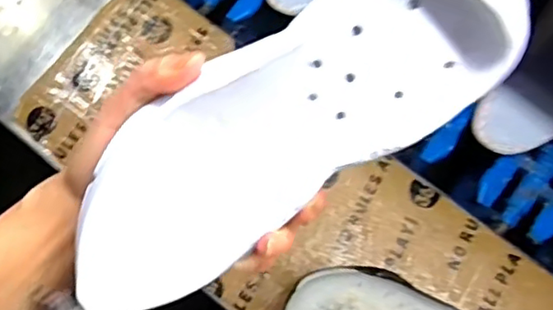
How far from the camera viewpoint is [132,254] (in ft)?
0.976

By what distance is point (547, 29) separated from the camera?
694mm

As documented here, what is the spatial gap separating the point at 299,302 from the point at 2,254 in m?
0.331

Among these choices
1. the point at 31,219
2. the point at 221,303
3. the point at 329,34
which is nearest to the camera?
the point at 329,34

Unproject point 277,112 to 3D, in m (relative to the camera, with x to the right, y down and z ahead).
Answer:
(0.000, -0.020, 0.289)

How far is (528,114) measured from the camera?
2.260 ft

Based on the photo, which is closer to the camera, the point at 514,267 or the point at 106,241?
the point at 106,241

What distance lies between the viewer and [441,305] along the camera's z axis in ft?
2.016

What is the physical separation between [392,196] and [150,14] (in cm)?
32.7

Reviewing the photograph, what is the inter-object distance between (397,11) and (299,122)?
0.217ft

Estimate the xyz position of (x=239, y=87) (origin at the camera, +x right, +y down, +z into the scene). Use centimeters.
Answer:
(-1.8, -3.1, 28.2)

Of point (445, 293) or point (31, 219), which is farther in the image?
point (445, 293)

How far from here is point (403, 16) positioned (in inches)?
10.56

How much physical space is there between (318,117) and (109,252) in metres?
0.120

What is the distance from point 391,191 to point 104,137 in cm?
41.7

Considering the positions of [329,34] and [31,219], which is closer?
[329,34]

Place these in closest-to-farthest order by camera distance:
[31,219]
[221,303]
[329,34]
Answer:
[329,34] → [31,219] → [221,303]

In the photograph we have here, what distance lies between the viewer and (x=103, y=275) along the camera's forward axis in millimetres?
294

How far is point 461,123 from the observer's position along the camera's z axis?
0.708m

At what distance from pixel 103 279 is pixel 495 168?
0.534 meters

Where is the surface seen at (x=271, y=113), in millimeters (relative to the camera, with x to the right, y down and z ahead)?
(-3, -20, 289)

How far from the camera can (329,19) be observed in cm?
27.0

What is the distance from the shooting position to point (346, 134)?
0.939 ft
